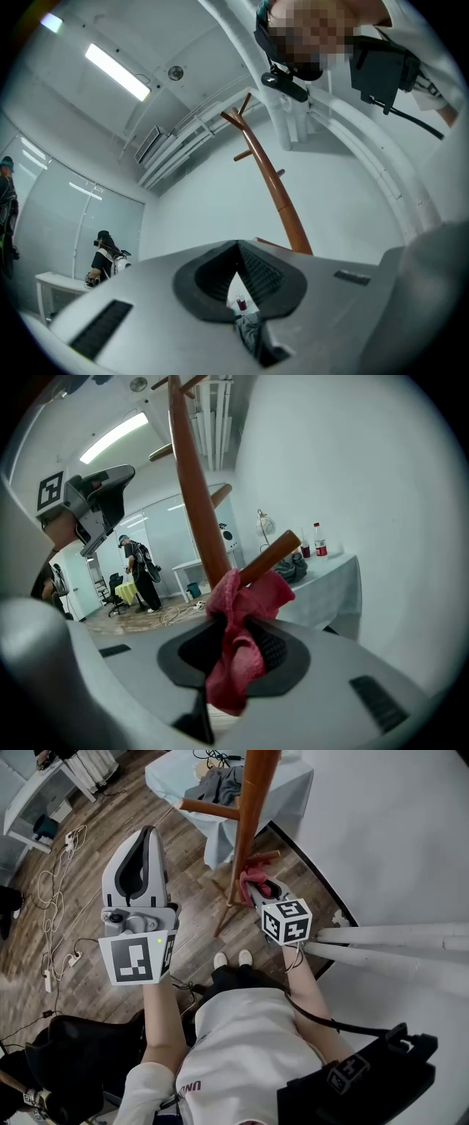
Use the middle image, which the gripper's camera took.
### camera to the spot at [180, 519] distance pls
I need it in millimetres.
The spot at [180, 519] sits about 2302 millimetres away.

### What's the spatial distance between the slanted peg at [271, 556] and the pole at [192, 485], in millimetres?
That's roughly 119 millimetres.

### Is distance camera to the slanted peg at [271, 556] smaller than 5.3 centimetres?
no

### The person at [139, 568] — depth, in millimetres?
About 1799 millimetres from the camera.

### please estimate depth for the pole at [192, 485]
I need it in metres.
I'd estimate 0.108 metres.

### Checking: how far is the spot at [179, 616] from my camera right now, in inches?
Looks like 65.2 inches.

